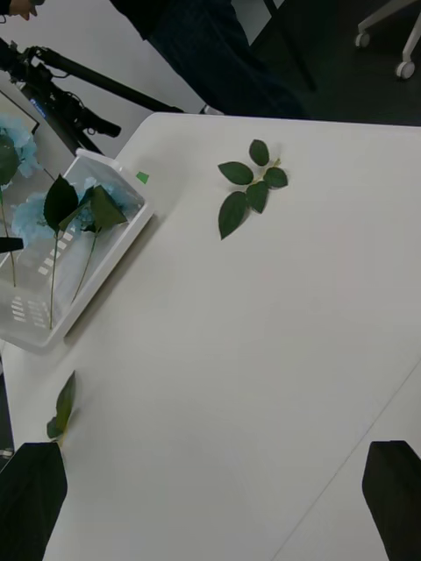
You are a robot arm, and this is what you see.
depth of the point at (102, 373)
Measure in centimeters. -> 54.1 cm
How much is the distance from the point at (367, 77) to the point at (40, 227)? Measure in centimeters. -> 156.4 cm
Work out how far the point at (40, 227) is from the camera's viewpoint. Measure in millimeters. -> 666 mm
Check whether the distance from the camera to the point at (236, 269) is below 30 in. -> yes
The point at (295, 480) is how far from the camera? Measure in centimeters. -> 29.8 cm
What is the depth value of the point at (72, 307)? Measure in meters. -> 0.613 m
